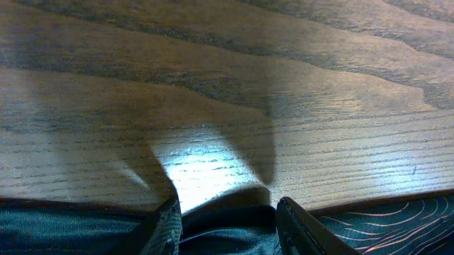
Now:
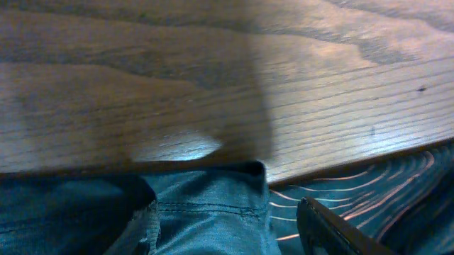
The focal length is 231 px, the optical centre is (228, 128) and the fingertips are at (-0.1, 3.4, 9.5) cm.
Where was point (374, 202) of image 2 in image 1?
[399, 237]
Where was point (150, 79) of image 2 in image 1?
[222, 104]
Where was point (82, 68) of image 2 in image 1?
[162, 88]
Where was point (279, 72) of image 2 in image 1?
[344, 108]
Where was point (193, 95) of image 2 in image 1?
[259, 123]
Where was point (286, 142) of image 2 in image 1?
[332, 173]
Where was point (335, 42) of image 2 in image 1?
[403, 84]
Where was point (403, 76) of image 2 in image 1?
out of view
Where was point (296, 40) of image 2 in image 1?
[368, 79]
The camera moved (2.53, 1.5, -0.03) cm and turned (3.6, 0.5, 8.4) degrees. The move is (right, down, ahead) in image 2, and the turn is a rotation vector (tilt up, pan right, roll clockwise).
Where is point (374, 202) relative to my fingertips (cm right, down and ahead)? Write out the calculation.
Match in image 1: (399, 237)
Lens distortion: small
With the camera's turn undone = (399, 237) rotated by (-3.6, -0.5, -8.4) degrees = (416, 227)
Shift in x = 416 - 374 = 42 px
Pixels from centre = 416 - 228 = 188 px
Depth = (focal length · move right - pixels from centre · move ahead) / shift = (231 · 2.53 - 188 · (-0.03)) / 42 = (584.43 - (-5.64)) / 42 = 590.07 / 42 = 14.0 cm
Right of the camera = (x - centre x) · depth / focal length = (374 - 228) · 14.0 / 231 = 8.8 cm
Down from the camera = (y - centre y) · depth / focal length = (202 - 128) · 14.0 / 231 = 4.5 cm
Offset = (right, down, depth) - fingertips = (8.8, 4.5, 14.0) - (-0.1, 3.4, 9.5) = (8.9, 1.1, 4.5) cm
Would the fingertips close on that exact spot? no
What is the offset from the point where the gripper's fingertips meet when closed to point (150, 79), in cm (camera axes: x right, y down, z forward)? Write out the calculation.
Match in image 1: (222, 104)
Lens distortion: small
With the camera's turn undone = (222, 104) rotated by (-3.6, -0.5, -8.4) degrees = (218, 120)
Shift in x = 218 - 150 = 68 px
Pixels from centre = 218 - 228 = -10 px
Depth = (focal length · move right - pixels from centre · move ahead) / shift = (231 · 2.53 - (-10) · (-0.03)) / 68 = (584.43 - 0.3) / 68 = 584.13 / 68 = 8.6 cm
Right of the camera = (x - centre x) · depth / focal length = (150 - 228) · 8.6 / 231 = -2.9 cm
Down from the camera = (y - centre y) · depth / focal length = (79 - 128) · 8.6 / 231 = -1.8 cm
Offset = (right, down, depth) - fingertips = (-2.9, -1.8, 8.6) - (-0.1, 3.4, 9.5) = (-2.8, -5.2, -0.9) cm
Would the fingertips close on that exact spot? no
